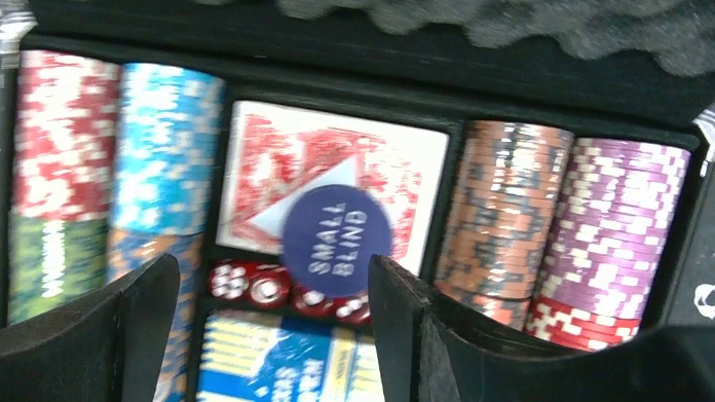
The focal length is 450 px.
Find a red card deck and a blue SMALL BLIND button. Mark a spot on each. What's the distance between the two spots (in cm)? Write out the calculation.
Red card deck: pixel (268, 166), depth: about 19.5 cm
Blue SMALL BLIND button: pixel (336, 240), depth: about 18.5 cm
Gap in the image plane: about 4.3 cm
Depth gap = 19.5 - 18.5 = 1.0 cm
Distance = sqrt(gap in the image plane^2 + depth gap^2) = sqrt(4.3^2 + 1.0^2) = 4.4 cm
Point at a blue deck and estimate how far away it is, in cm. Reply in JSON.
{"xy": [289, 371], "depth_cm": 20.6}
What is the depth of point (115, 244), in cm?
18.7
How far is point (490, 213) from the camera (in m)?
0.172
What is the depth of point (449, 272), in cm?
18.4
